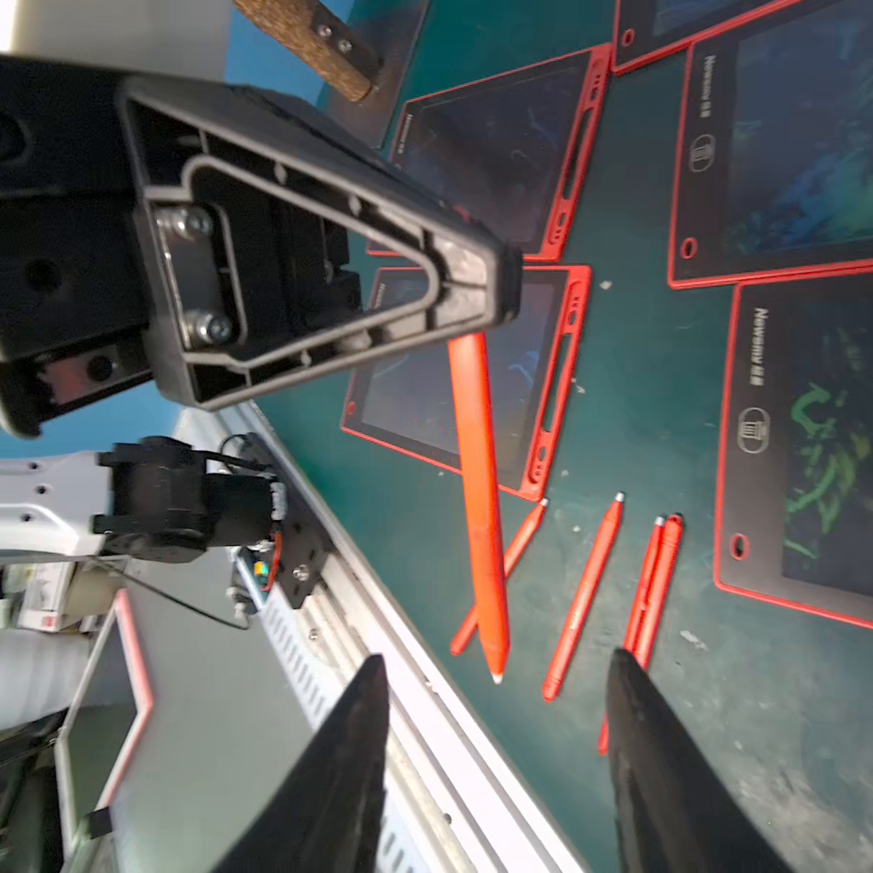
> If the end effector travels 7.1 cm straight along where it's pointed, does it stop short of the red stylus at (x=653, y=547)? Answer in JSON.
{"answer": true}
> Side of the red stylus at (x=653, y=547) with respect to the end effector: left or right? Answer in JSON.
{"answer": "right"}
